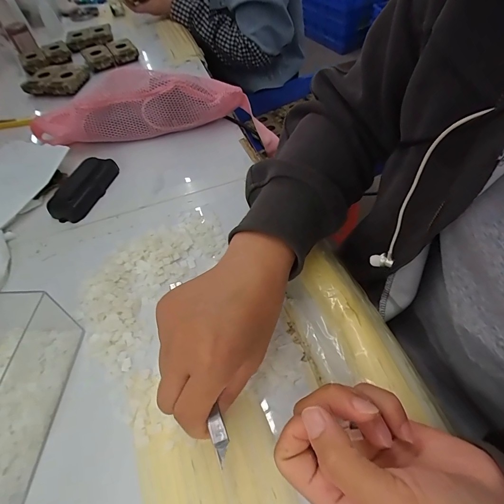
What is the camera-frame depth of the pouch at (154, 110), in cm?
47.9
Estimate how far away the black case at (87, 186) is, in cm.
42.7
